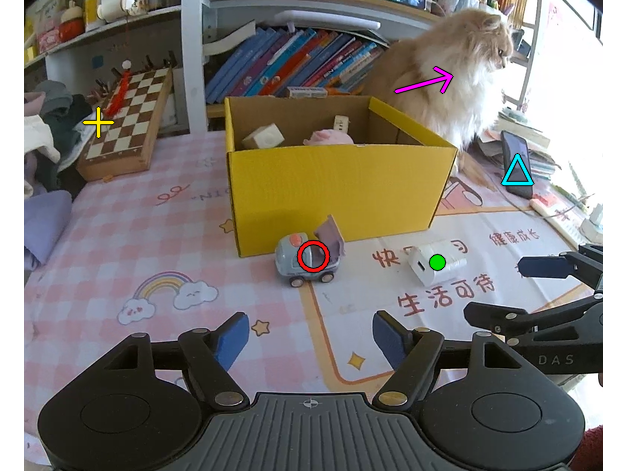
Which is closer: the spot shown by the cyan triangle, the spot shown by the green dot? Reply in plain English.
The closer one is the spot shown by the green dot.

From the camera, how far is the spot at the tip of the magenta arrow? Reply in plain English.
Maybe 35.3 cm.

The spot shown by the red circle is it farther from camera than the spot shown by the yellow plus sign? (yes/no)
no

